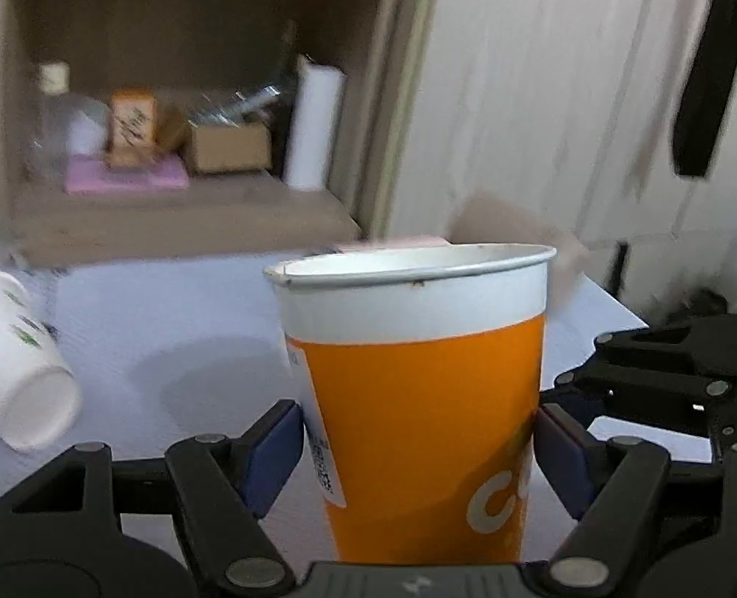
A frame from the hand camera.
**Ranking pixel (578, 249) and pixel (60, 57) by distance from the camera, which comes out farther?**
pixel (60, 57)

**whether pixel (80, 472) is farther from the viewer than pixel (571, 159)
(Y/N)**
N

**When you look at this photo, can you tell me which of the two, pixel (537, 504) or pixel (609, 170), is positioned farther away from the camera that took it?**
pixel (609, 170)

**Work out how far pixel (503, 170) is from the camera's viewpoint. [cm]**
roughly 78.0 centimetres

